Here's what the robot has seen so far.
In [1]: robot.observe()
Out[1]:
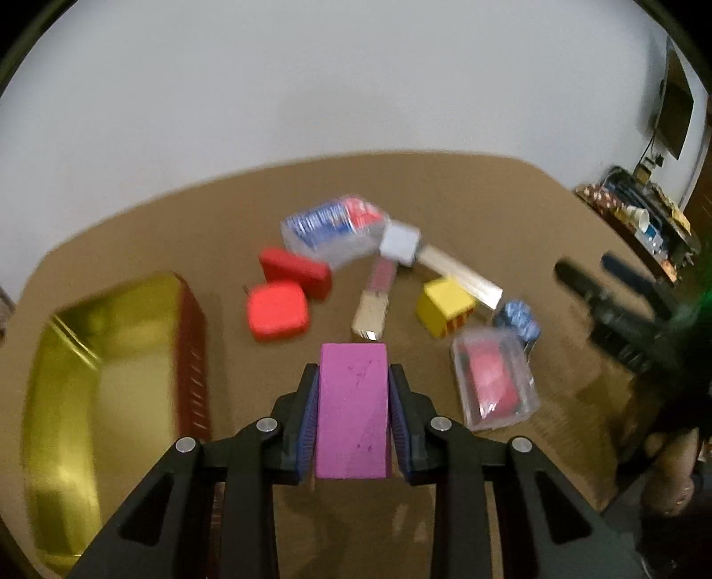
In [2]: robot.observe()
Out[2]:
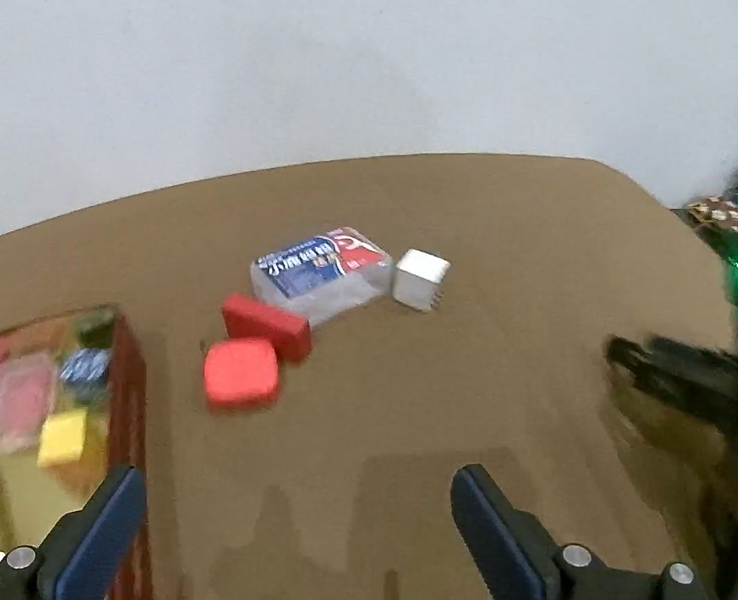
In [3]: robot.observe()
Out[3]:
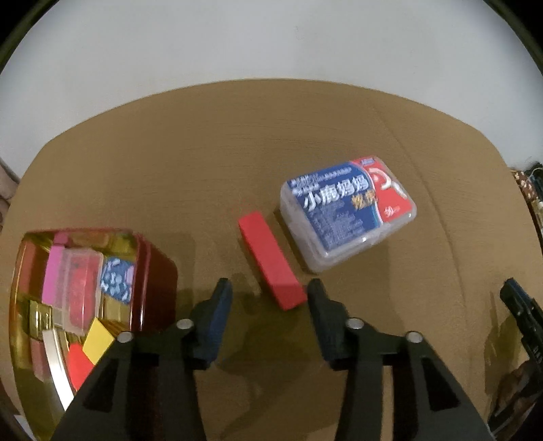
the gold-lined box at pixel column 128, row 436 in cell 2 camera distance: 19.8 centimetres
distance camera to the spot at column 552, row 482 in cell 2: 21.6 centimetres
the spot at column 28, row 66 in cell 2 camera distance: 29.5 centimetres
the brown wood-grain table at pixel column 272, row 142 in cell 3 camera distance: 20.1 centimetres
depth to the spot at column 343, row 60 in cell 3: 23.6 centimetres
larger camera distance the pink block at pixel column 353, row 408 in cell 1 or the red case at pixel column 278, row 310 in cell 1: The red case
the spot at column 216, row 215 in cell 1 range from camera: 32.0 centimetres
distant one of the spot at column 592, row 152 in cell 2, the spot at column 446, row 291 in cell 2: The spot at column 592, row 152 in cell 2
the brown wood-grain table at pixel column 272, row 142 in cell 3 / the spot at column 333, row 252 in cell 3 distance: 13.7 centimetres
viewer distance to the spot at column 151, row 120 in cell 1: 27.2 centimetres
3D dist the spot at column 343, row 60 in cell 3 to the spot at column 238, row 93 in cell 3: 18.1 centimetres
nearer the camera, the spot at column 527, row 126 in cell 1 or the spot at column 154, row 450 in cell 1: The spot at column 154, row 450 in cell 1
